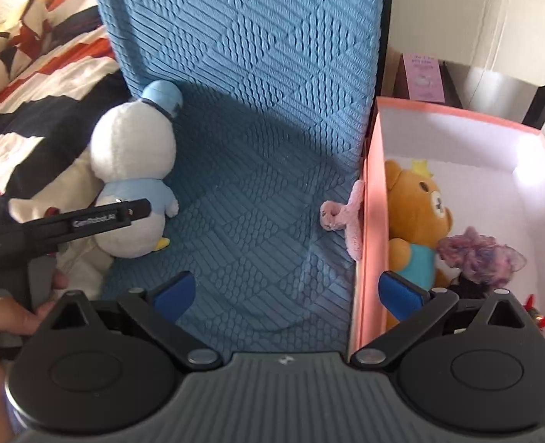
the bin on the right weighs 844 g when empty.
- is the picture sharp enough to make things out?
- yes, mostly clear
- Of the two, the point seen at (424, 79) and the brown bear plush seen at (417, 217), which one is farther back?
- The point seen at (424, 79)
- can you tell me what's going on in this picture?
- a black two-fingered gripper is held over a dark blue quilted cover, with soft toys lying around and a pink-sided bin holding more of them on the right.
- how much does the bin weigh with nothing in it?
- it weighs 844 g when empty.
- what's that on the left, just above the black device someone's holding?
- a white and blue soft toy
